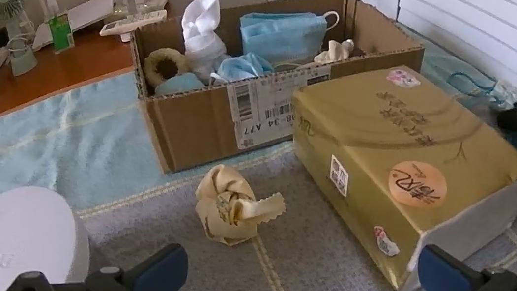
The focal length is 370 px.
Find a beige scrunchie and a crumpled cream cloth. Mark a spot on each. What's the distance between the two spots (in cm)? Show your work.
Beige scrunchie: at (164, 67), depth ~ 32.4 cm
Crumpled cream cloth: at (234, 207), depth ~ 19.5 cm
Difference in the image plane ~ 14.9 cm
Depth difference = 32.4 - 19.5 = 12.9 cm
Distance = sqrt(difference in the image plane**2 + depth difference**2) = sqrt(14.9**2 + 12.9**2) = 19.7 cm
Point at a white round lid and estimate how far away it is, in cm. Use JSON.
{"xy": [7, 264], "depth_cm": 12.1}
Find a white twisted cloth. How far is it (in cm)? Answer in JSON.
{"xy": [202, 27], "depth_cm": 29.7}
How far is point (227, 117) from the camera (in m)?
0.247
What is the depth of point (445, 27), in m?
0.441
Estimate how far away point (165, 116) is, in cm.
22.5
